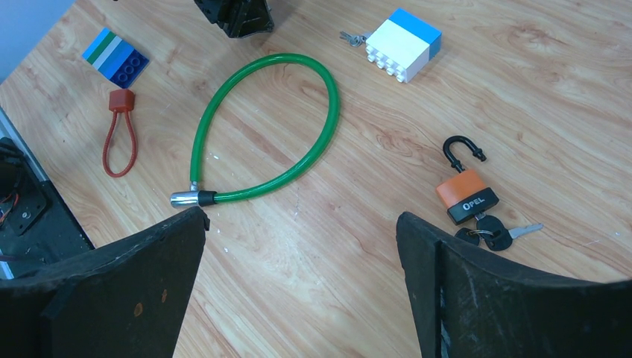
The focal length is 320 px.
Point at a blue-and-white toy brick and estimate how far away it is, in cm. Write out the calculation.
Pixel: (405, 41)
Endpoints: (382, 24), (424, 66)
Span in the image = √((424 − 382)² + (66 − 24)²) = 59 px
True span ≈ 7.0 cm
Distance = focal length × true span ÷ span in the image = 320 × 7.0 ÷ 59 = 38.0 cm
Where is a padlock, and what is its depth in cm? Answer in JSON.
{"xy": [466, 195], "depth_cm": 31.0}
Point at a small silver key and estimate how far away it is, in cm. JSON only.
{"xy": [519, 231], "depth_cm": 30.6}
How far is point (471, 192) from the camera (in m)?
0.310
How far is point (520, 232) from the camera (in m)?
0.305
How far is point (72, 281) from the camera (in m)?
0.069
